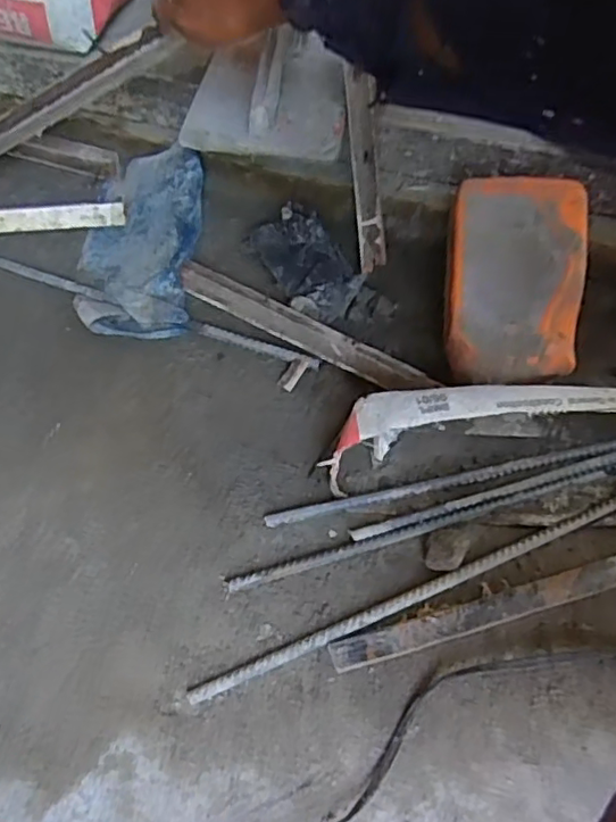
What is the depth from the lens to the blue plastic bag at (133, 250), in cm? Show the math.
Edge pixels: (174, 145), (149, 339)
Real span across the view ~ 20.1 cm
Apparent span = sqrt((174 - 149)**2 + (339 - 145)**2) = 196 px
Focal length ~ 660 px
Distance = focal length * real span / apparent span = 660 * 20.1 / 196 = 67.7 cm
